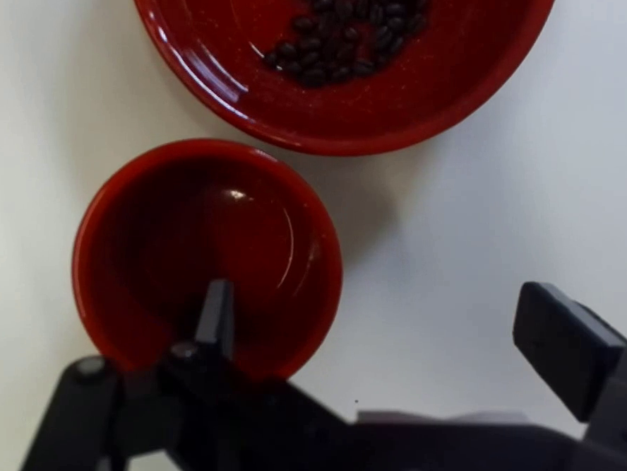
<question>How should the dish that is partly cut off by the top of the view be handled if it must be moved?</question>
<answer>It should be kept level so that its contents do not spill.</answer>
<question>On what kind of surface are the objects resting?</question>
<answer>A plain white surface.</answer>
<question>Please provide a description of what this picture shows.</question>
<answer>The picture shows two glossy red dishes, one of which holds a cluster of dark beans, with parts of a black gripper visible at the bottom and right of the view.</answer>
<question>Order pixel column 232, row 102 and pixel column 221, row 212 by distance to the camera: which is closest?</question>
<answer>Pixel column 232, row 102, I think.</answer>
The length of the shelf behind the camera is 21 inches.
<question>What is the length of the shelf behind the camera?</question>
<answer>The shelf behind the camera is 21 inches long.</answer>
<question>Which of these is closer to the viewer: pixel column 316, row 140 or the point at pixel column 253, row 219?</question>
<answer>That would be pixel column 316, row 140.</answer>
